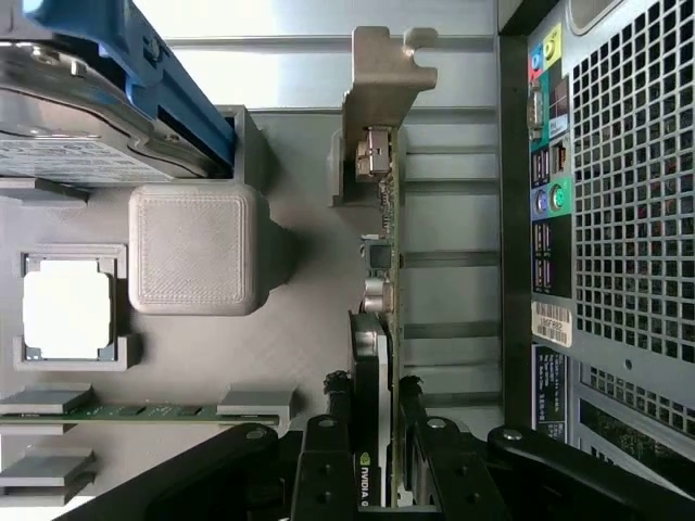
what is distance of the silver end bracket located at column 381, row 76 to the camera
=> Roughly 11.5 cm.
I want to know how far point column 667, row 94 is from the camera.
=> About 12.9 cm.
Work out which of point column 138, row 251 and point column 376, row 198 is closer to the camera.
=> point column 138, row 251
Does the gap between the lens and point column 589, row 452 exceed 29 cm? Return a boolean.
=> false
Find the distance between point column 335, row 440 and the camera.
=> Around 9.8 cm.
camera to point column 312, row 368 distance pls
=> Looks like 23.2 cm.
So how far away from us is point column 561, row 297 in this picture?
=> 19.1 cm from the camera.
